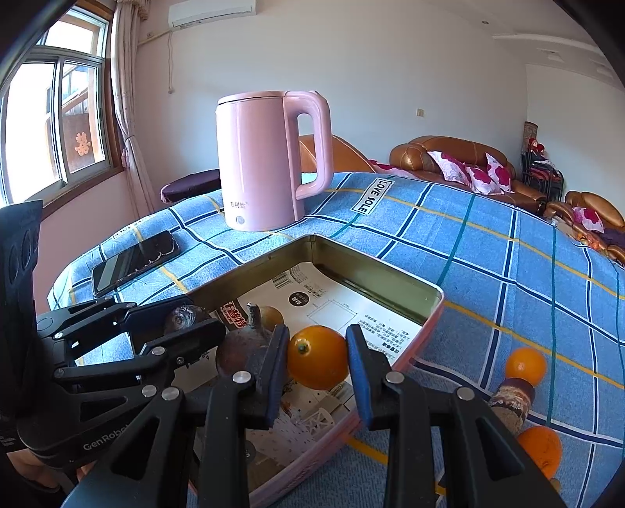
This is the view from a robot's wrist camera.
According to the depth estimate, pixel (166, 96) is 1.408 m from the camera.
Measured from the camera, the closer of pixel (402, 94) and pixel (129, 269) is pixel (129, 269).
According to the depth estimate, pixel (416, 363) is 0.164 m from the camera.
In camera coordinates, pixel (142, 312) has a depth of 0.127 m.
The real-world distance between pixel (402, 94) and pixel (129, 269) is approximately 2.741 m.
